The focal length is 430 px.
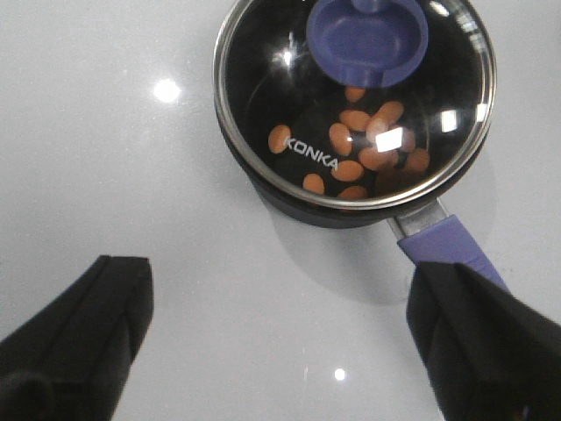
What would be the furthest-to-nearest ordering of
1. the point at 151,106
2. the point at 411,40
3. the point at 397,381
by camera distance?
the point at 151,106 > the point at 397,381 > the point at 411,40

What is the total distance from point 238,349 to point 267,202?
0.369ft

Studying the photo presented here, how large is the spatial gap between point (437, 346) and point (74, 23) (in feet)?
1.32

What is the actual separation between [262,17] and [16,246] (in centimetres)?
25.5

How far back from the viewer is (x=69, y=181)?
1.143 feet

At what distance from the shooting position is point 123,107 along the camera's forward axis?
36.2 centimetres

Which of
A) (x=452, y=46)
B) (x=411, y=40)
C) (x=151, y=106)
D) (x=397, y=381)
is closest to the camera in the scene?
(x=411, y=40)

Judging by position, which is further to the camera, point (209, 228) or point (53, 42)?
point (53, 42)

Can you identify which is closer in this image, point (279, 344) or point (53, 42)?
point (279, 344)

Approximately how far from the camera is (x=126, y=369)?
0.298 feet

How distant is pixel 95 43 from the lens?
1.232 feet

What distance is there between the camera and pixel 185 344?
1.048ft

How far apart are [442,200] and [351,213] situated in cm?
12.6

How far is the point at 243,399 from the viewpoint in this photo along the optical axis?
0.31m

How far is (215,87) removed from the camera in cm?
26.1

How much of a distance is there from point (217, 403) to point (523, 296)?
0.24m

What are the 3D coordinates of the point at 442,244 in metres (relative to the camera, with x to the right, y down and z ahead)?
(0.092, 0.031, 0.248)

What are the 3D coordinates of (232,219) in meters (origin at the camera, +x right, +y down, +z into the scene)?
(-0.039, 0.023, 0.340)

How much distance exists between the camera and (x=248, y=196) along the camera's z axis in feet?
1.13

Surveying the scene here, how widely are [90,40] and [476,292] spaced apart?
0.38 m

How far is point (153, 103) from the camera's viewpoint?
36.3 cm

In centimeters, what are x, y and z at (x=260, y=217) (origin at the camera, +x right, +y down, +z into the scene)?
(-1.6, 2.1, 34.1)

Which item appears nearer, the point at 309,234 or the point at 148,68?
the point at 309,234
